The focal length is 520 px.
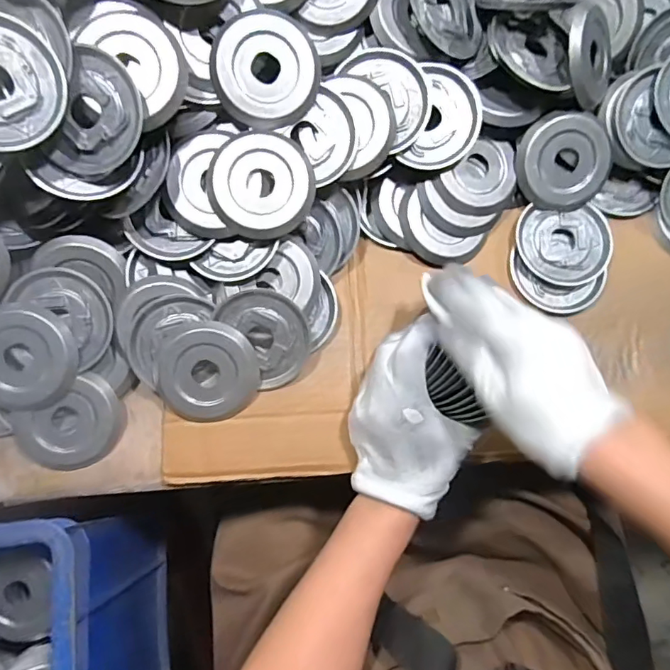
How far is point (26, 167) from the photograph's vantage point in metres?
0.382

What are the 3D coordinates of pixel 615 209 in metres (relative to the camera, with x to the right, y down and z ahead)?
(0.267, -0.119, 0.490)

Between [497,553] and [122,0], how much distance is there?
56.8 cm

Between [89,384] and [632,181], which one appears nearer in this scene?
[89,384]

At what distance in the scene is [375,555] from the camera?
0.366m

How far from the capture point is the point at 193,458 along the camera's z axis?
0.435 m

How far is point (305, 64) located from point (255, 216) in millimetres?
125

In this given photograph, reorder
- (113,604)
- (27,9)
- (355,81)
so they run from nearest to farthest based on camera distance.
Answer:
(27,9) < (355,81) < (113,604)

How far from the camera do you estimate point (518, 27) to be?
0.440 meters

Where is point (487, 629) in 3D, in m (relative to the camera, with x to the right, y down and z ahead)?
(0.113, 0.217, 0.380)

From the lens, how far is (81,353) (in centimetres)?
42.4

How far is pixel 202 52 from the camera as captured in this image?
410 mm

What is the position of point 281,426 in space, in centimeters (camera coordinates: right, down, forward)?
(-4.7, 8.0, 44.8)

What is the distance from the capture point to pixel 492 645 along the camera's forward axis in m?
0.380

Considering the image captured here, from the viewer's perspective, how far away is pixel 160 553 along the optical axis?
651 millimetres

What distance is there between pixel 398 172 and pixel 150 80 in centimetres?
21.1

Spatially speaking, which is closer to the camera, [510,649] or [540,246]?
[510,649]

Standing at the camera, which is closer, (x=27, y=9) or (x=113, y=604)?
(x=27, y=9)

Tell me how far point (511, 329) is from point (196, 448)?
0.890ft

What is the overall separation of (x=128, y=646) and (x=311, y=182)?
481mm

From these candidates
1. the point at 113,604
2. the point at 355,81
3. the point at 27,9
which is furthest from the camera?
the point at 113,604

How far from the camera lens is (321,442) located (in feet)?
1.448

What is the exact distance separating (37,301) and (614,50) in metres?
0.555
